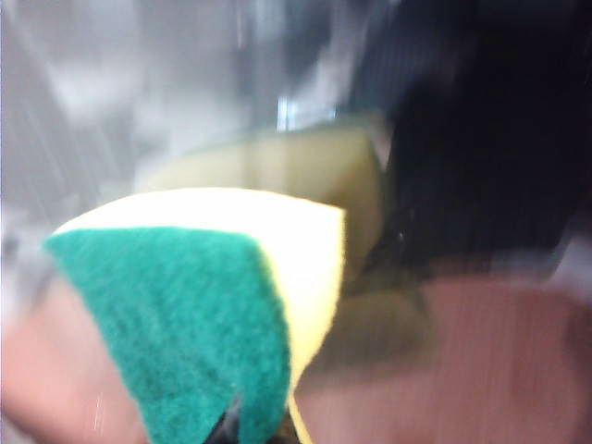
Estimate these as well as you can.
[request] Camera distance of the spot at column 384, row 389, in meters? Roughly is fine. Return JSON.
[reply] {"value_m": 0.48}
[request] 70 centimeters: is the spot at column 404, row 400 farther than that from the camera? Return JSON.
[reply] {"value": false}
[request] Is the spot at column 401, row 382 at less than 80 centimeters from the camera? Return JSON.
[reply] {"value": true}
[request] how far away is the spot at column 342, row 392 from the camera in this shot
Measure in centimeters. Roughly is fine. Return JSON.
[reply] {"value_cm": 48}
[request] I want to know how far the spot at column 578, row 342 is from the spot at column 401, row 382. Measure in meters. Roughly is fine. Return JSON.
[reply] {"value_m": 0.25}
